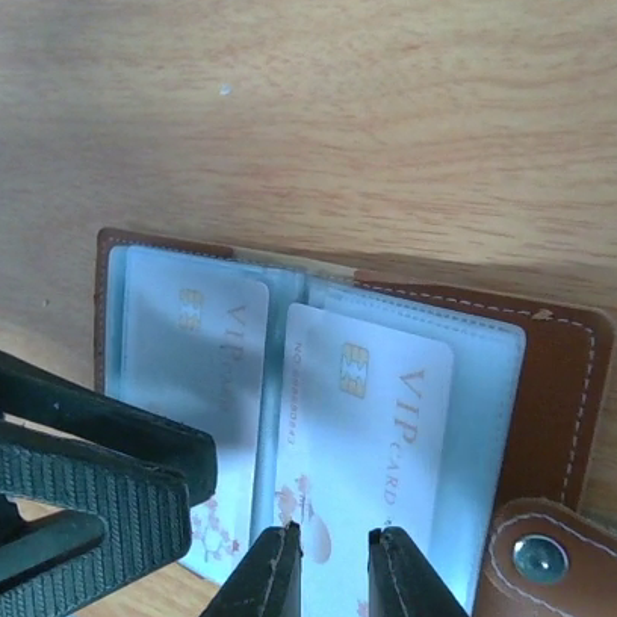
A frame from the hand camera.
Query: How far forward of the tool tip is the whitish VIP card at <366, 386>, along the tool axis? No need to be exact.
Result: Roughly 5 cm
